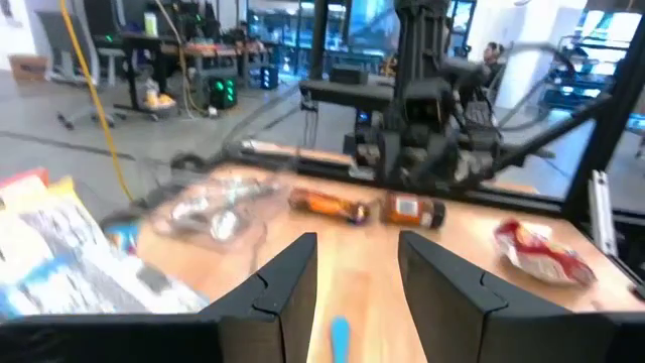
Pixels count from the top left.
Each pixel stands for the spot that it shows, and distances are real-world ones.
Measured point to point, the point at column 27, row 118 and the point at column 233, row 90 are 2.3m apart.
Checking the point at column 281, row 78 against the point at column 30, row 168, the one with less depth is the point at column 30, row 168.
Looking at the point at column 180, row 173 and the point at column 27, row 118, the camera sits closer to the point at column 180, row 173.
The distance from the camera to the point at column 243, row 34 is 4.9m.
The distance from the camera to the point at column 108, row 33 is 3.5m.
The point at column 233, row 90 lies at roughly 4.6m from the camera.
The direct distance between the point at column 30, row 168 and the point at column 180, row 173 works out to 2.6m.
